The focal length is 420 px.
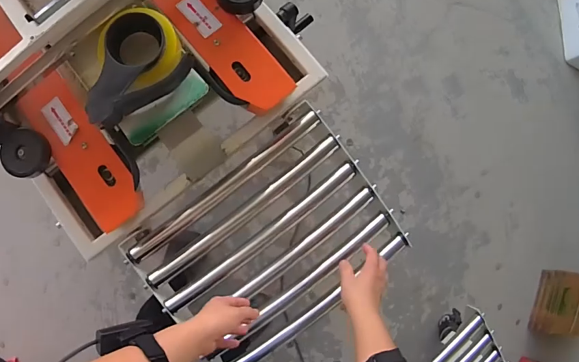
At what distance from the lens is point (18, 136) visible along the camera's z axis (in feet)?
1.743

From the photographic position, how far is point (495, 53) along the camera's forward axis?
1405mm

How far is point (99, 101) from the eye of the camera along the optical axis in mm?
477

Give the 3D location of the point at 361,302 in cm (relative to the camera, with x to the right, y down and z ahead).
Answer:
(10.3, 16.0, 54.8)

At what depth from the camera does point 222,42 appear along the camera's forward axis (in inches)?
24.45

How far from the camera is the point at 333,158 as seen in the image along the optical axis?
723 mm

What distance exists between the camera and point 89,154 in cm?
57.9

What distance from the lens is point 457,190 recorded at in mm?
1361

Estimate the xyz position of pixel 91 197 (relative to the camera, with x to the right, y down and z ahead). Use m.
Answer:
(-0.297, 0.027, 0.586)

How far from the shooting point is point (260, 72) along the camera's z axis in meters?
0.635

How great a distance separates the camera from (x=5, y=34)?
1.839 feet
